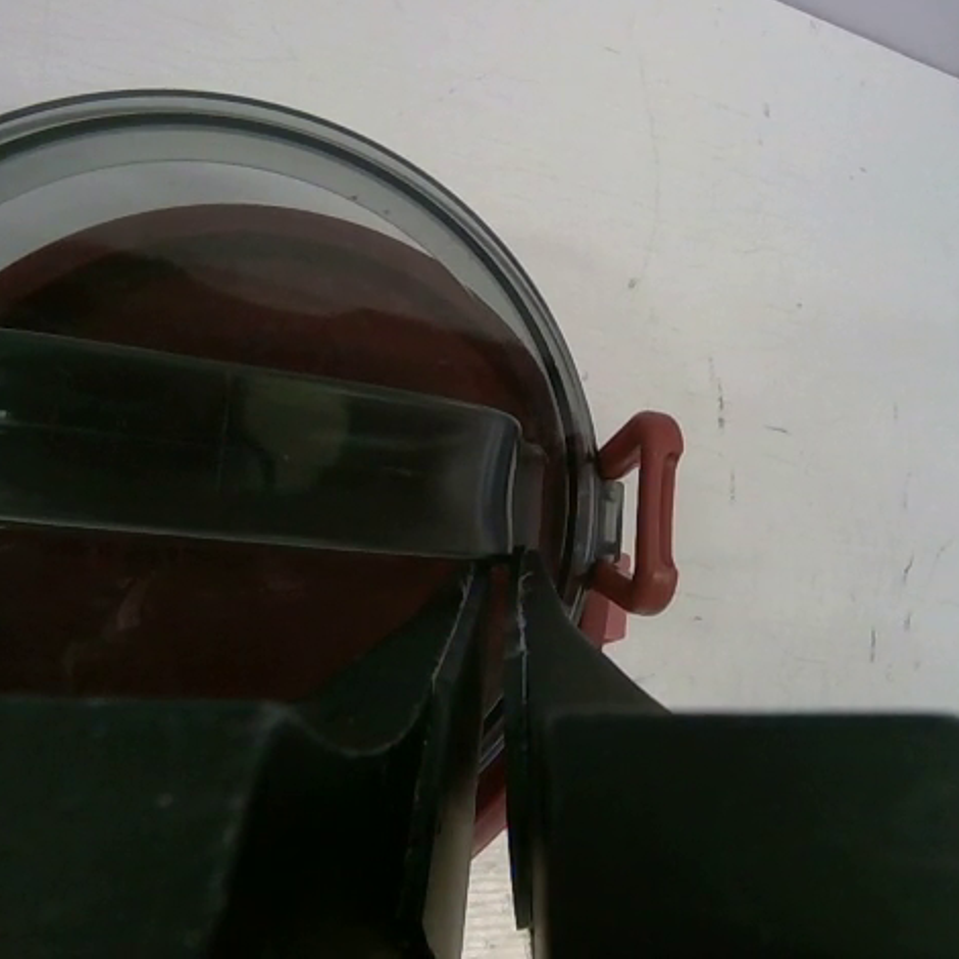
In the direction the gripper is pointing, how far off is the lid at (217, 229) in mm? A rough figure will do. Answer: 49 mm.
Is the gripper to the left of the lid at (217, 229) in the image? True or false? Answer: False.
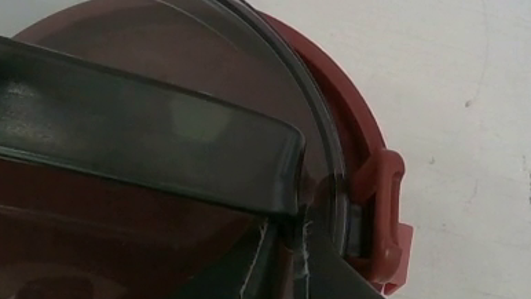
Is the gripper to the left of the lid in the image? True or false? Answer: False.
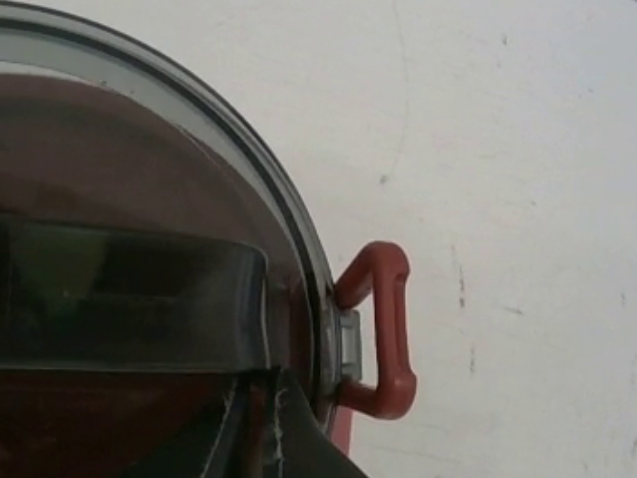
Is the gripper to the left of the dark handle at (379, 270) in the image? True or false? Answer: True.
